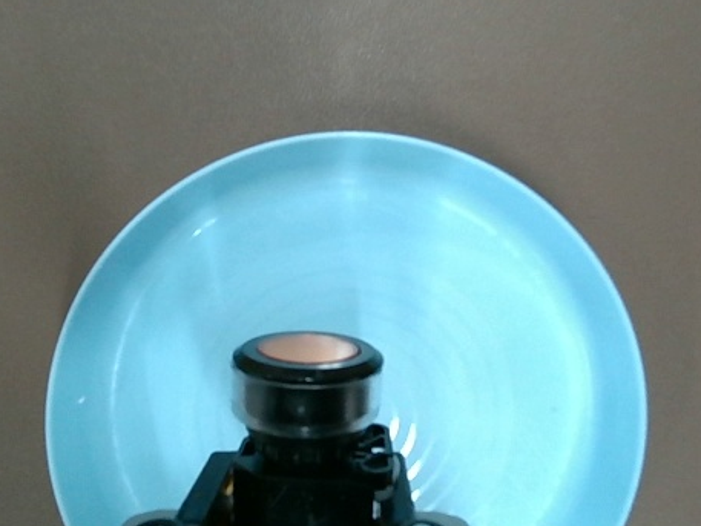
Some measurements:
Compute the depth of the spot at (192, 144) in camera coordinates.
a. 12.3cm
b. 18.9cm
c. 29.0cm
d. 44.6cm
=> b
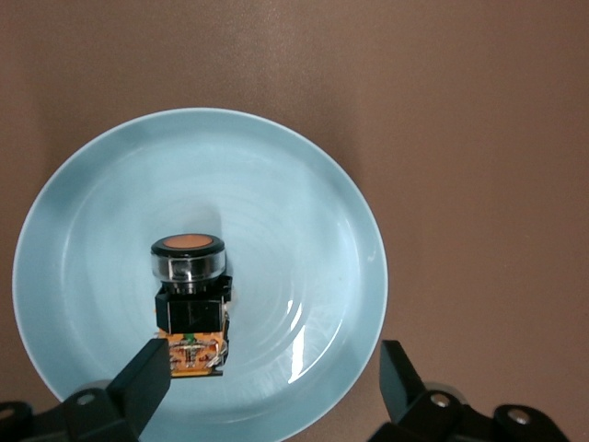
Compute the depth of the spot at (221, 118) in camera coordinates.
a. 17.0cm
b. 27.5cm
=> a
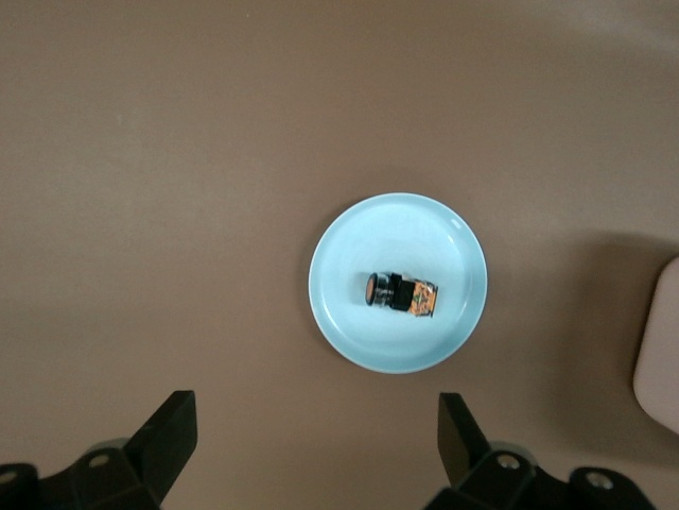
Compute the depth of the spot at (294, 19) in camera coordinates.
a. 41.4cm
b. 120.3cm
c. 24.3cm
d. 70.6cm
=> a
